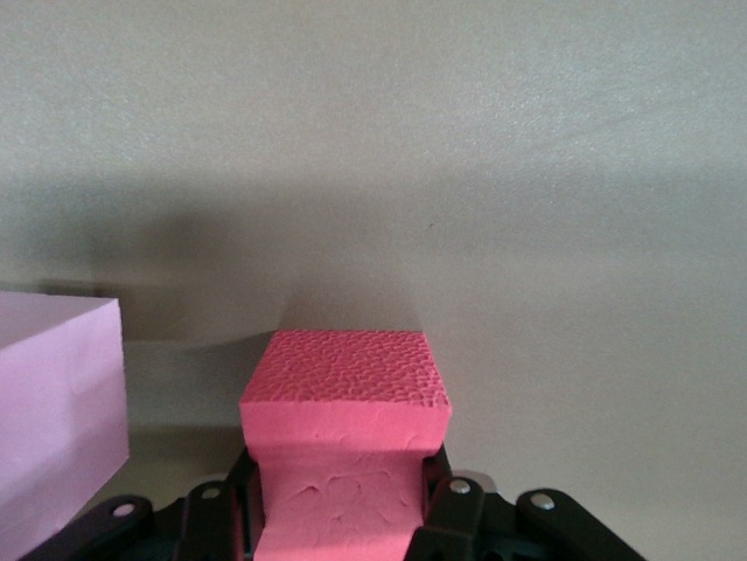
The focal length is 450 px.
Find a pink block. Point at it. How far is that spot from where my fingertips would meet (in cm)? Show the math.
Where the fingertips would meet: at (346, 447), depth ≈ 16.4 cm
Pink block: at (346, 409), depth ≈ 12.2 cm
Ahead = object depth − fingertip depth = 12.2 − 16.4 = -4.2 cm
Right of the fingertips ≈ 0.3 cm
Down from the fingertips ≈ -2.5 cm
Straight-line distance = √(ahead² + right² + down²) = √((-4.2)² + 0.3² + (-2.5)²) = 4.9 cm
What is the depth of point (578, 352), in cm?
19.0
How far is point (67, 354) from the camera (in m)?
0.136
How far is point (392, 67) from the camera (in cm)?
15.9
